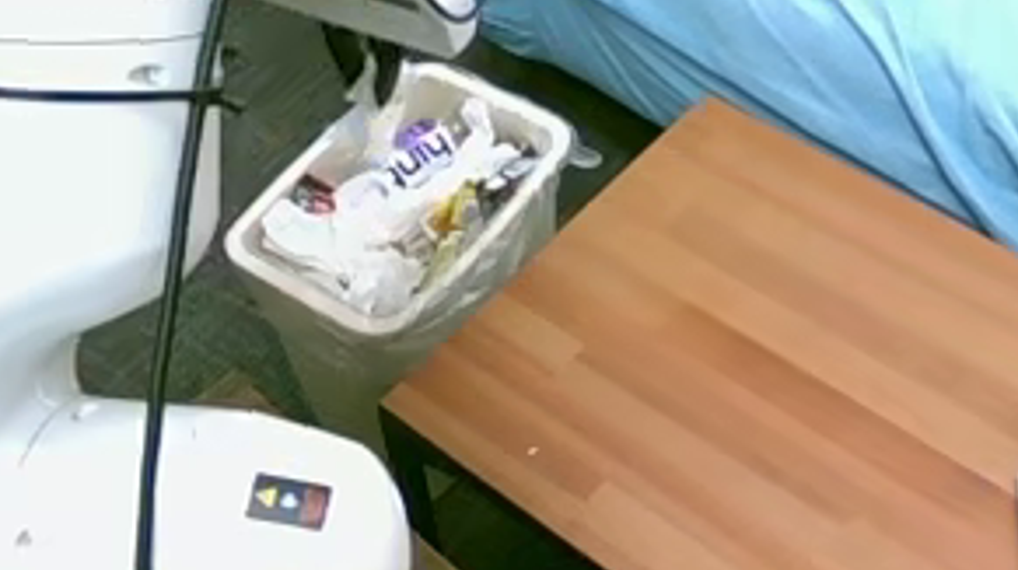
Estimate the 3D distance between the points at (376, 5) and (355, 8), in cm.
2.3
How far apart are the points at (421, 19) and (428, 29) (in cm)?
1.0
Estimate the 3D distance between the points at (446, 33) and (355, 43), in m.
0.121
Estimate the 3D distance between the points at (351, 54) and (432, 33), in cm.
10.7
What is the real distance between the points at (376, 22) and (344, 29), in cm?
4.7
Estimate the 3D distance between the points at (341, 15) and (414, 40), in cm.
6.7
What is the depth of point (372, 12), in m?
1.073
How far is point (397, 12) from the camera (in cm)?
106.0
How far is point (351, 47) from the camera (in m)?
1.131
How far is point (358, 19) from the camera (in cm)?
108.6
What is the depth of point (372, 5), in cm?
106.7
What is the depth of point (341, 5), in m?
1.084
